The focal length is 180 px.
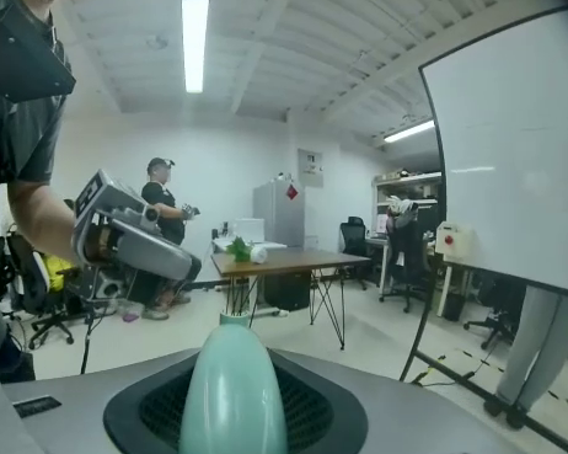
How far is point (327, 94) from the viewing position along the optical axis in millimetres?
3325

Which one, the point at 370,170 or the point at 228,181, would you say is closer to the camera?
the point at 228,181

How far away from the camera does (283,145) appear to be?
12.600 ft

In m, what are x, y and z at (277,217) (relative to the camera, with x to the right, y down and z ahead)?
(-0.102, -0.156, 2.950)

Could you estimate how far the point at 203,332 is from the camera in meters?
1.816

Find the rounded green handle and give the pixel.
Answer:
[229,432]

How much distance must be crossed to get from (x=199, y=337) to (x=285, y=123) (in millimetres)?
4223

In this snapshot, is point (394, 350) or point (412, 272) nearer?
point (394, 350)

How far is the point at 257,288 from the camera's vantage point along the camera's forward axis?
2.589 m

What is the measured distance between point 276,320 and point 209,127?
3.513 m

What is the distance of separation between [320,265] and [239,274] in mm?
592

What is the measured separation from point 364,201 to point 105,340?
5.620 meters

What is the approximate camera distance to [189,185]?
3.033 m

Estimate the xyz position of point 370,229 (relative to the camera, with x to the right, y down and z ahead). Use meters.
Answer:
(2.239, 0.034, 4.816)

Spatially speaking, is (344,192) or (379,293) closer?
(379,293)

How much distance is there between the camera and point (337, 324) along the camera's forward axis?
222.5cm

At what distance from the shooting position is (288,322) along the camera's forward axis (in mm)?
2220

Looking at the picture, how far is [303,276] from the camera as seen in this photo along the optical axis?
2.662 meters
